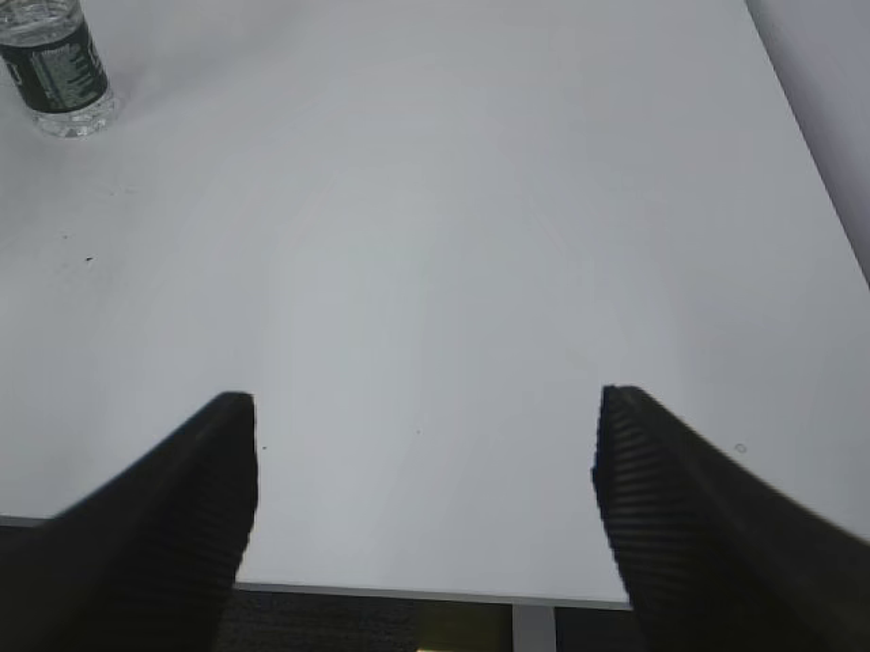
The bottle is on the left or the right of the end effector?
left

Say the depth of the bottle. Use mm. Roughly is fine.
429 millimeters

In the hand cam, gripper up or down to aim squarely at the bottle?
up

